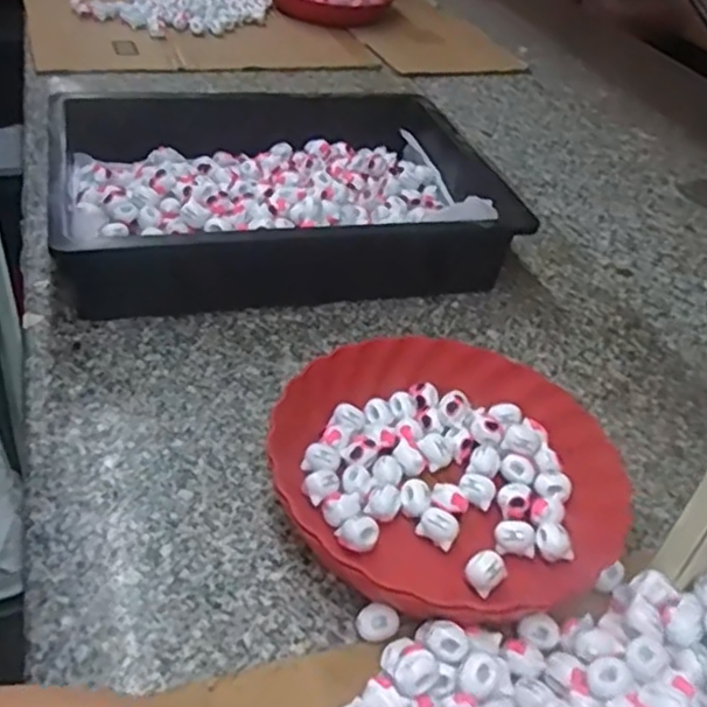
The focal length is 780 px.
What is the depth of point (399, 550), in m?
0.546
